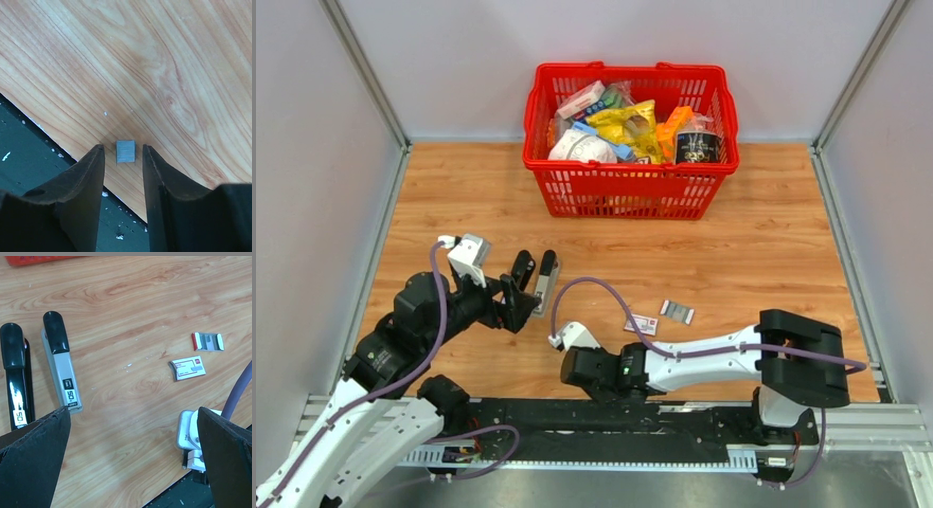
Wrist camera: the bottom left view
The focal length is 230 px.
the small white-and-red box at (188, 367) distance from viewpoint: 43.2 cm
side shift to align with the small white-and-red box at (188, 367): 10.1 cm to the right
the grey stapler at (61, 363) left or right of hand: Left
